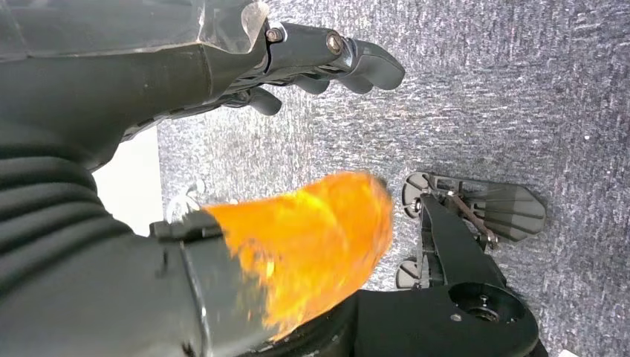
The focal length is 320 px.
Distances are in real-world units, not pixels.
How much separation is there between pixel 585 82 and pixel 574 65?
3.4cm

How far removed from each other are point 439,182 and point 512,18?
320 millimetres

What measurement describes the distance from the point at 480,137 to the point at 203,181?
38.33 inches

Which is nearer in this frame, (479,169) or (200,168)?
(479,169)

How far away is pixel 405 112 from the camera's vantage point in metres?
0.70

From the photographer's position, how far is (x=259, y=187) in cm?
103.8

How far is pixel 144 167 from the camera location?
138.8cm

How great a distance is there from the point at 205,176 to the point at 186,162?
12.9cm

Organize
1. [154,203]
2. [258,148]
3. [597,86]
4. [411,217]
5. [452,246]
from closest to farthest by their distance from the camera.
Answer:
[452,246], [597,86], [411,217], [258,148], [154,203]

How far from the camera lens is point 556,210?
1.805 feet

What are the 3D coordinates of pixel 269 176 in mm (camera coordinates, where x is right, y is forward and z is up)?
(-144, 999, -2)

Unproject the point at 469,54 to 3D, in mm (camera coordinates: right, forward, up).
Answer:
(293, 607, 231)

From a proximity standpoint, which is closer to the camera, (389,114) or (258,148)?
(389,114)

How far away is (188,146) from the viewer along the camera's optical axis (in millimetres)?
1245

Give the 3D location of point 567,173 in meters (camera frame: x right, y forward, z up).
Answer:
(0.423, 0.532, 0.004)

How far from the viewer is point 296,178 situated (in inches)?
36.59

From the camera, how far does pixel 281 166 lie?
0.96 meters

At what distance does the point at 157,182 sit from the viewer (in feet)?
4.74

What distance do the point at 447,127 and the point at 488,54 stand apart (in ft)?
0.49

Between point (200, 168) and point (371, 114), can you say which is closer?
point (371, 114)

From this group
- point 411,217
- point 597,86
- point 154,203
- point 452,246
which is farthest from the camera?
point 154,203

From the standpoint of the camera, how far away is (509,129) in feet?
1.90

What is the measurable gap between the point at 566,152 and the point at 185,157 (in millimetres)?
1193
